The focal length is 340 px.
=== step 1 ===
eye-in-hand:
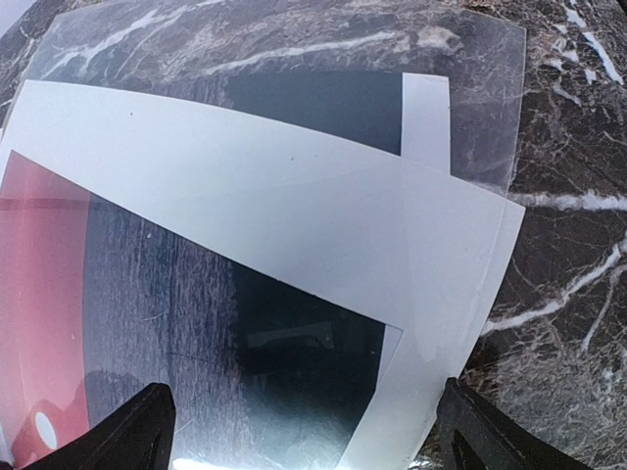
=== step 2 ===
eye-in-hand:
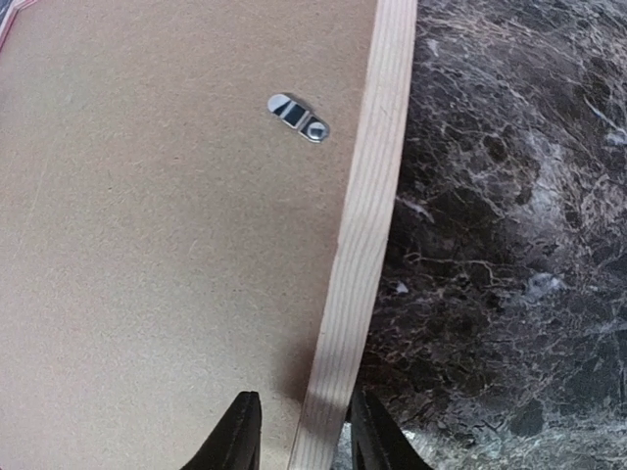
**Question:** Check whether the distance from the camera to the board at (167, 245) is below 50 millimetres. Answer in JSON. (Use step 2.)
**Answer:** {"result": false}

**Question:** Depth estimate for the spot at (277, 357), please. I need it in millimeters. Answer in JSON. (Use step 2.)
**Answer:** {"result_mm": 111}

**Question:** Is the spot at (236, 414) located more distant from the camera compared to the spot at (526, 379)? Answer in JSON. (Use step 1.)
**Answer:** {"result": true}

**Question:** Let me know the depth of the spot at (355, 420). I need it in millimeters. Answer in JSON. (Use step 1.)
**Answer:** {"result_mm": 100}

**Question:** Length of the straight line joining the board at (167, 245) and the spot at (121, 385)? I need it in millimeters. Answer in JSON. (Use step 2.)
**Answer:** {"result_mm": 65}

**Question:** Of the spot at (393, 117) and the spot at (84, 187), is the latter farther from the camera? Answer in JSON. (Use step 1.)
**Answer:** {"result": true}

